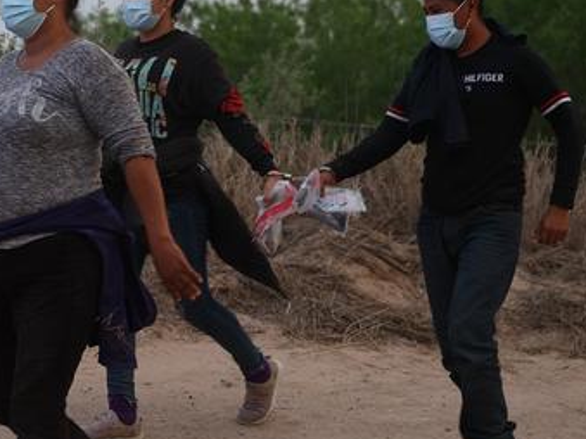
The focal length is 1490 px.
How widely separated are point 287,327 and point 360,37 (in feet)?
78.4

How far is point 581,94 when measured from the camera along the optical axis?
26.6 meters

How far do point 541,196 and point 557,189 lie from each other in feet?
19.1

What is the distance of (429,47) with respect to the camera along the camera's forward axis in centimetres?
584

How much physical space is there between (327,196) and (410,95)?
51 cm

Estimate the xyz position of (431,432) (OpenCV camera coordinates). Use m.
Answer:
(0.63, 0.98, 6.87)

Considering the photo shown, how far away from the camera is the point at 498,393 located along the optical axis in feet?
18.2

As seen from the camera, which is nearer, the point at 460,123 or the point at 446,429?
the point at 460,123

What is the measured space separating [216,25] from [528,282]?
2710 centimetres

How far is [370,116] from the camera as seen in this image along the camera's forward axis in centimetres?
2401

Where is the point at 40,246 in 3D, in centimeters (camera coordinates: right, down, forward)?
(-75, 8, 442)

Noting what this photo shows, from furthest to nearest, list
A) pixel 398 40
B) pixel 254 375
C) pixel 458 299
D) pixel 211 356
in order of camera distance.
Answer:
1. pixel 398 40
2. pixel 211 356
3. pixel 254 375
4. pixel 458 299

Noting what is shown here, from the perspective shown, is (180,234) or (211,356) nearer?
(180,234)

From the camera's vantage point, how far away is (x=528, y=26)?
2771 centimetres

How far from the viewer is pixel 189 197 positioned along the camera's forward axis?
20.5 ft

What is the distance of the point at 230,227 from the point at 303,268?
128 inches

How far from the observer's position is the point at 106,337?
460 cm

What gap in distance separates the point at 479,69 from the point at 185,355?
3.20 meters

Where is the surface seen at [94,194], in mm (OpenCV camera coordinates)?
(-604, -76, 4532)

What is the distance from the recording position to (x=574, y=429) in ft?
23.1

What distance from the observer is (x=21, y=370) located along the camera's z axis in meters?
4.41

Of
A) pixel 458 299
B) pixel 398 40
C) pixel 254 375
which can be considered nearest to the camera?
pixel 458 299

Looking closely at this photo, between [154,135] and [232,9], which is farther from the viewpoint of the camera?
[232,9]
